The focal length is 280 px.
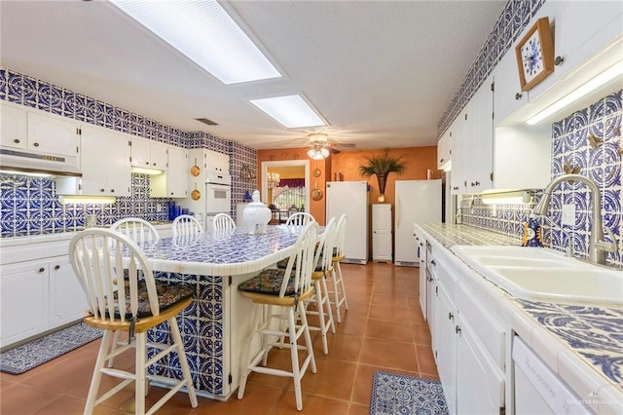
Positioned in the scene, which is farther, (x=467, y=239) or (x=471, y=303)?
(x=467, y=239)

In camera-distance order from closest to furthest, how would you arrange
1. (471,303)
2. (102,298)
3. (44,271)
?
1. (471,303)
2. (102,298)
3. (44,271)

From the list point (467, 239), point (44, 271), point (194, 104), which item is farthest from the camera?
point (194, 104)

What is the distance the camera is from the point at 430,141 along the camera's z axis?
5.37 m

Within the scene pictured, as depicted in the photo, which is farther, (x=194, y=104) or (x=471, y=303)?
(x=194, y=104)

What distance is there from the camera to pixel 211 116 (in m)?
3.86

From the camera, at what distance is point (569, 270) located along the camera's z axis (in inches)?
44.1

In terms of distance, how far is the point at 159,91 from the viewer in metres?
2.98

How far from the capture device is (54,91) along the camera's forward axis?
286 cm

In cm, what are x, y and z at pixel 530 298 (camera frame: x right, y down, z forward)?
(64, 26, 82)

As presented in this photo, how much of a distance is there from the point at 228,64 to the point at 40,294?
2614 millimetres

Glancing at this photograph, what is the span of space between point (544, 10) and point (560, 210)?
0.95m

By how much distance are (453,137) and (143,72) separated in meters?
3.08

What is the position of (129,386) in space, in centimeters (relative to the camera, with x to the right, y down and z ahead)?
(-117, 115, 180)

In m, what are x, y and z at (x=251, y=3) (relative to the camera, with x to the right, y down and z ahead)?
(-0.36, -1.23, 1.69)

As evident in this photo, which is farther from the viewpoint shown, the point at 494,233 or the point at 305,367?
the point at 494,233

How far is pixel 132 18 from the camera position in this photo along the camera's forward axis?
1803mm

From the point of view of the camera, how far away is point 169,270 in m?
1.37

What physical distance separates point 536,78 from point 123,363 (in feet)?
9.77

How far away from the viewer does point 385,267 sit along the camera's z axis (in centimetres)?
519

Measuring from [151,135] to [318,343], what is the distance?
11.9 feet

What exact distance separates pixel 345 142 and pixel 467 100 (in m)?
2.99

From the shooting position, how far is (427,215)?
5.19 meters
